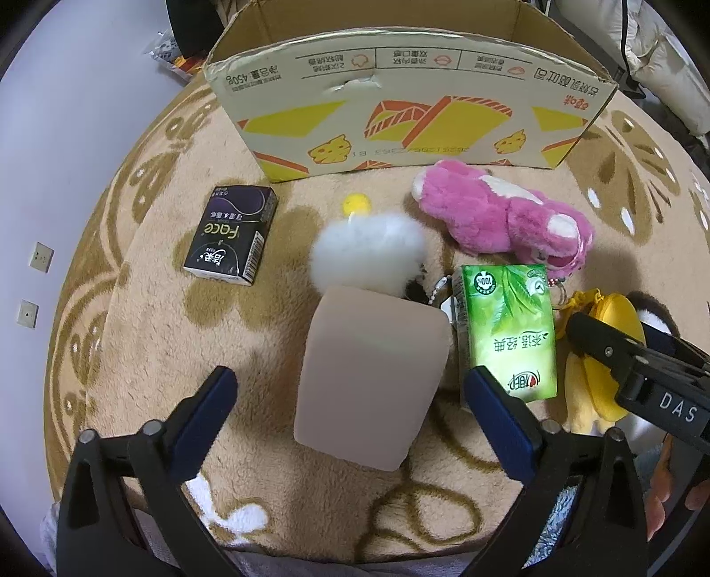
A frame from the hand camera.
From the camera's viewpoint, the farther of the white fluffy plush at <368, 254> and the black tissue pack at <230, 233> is the black tissue pack.
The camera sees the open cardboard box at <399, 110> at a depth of 5.0 in.
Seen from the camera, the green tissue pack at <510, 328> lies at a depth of 4.5 in.
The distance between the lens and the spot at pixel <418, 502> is 4.7 in.
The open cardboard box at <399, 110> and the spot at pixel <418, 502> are 8.8 in apart.
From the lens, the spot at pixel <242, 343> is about 6.0 in away.
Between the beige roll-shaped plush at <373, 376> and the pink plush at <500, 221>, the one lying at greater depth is the pink plush.
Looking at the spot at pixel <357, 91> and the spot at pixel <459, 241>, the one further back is the spot at pixel <459, 241>.
